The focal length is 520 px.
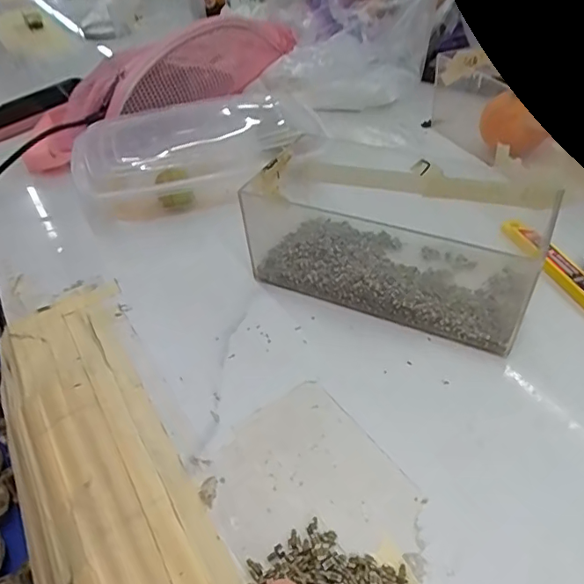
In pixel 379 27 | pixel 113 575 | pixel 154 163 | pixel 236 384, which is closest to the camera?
pixel 113 575

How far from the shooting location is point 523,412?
0.272m

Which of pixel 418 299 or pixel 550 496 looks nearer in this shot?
pixel 550 496

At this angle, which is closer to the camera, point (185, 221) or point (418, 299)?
point (418, 299)

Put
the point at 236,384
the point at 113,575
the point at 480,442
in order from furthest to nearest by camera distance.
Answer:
the point at 236,384 → the point at 480,442 → the point at 113,575

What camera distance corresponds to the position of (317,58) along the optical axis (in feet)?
1.698

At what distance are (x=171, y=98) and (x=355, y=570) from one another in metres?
0.487

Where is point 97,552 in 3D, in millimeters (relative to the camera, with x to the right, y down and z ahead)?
(-84, 113, 223)

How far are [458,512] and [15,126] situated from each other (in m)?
0.572

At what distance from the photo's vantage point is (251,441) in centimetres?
26.7

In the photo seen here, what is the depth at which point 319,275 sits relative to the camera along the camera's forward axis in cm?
33.9

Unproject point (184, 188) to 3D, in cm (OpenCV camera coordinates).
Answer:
(-8.9, -8.5, 42.5)

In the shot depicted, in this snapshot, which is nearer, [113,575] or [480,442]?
[113,575]

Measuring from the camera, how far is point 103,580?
216 millimetres

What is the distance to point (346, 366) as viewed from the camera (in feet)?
0.988

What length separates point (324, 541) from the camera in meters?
0.223

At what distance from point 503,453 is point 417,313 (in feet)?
0.304

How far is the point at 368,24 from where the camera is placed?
20.05 inches

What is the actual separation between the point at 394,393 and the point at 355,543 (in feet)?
0.283

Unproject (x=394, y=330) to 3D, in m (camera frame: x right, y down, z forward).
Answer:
(0.064, 0.024, 0.320)

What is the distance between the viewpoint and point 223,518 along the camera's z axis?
23.9cm

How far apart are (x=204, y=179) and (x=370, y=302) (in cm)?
19.0

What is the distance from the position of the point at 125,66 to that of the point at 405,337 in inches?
14.71
